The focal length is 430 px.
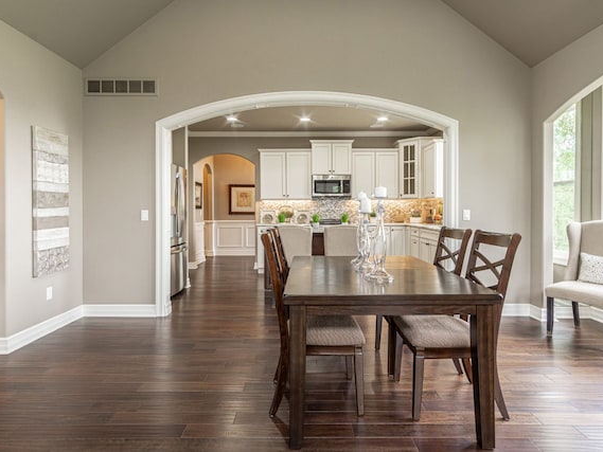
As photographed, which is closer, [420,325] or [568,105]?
[420,325]

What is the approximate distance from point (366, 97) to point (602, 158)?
8.51 feet

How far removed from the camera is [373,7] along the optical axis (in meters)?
4.86

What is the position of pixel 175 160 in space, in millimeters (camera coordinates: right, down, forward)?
(-2077, -1083, 7068)

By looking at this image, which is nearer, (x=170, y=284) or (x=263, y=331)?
(x=263, y=331)

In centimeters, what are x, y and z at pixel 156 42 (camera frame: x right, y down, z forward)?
(-164, -207, 485)

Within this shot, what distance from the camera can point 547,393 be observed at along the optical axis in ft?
9.23

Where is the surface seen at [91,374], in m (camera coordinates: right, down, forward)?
(-1.54, 1.09, 3.15)

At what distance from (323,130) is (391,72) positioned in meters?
4.08

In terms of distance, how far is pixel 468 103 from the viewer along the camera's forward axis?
491 centimetres

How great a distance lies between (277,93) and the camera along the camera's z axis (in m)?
4.85

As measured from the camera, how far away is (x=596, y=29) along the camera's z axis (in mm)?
3798

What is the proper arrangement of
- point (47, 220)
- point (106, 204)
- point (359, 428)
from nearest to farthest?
point (359, 428) → point (47, 220) → point (106, 204)

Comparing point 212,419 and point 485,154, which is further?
point 485,154

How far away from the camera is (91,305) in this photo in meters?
4.92

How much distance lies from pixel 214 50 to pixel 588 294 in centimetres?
455

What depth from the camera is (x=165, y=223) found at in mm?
4994

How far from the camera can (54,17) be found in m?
3.91

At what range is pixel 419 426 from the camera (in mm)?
2382

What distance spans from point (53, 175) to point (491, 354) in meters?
4.18

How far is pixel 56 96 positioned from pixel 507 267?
445cm

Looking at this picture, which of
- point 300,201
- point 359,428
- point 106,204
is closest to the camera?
point 359,428

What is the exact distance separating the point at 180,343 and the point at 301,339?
2.12 meters
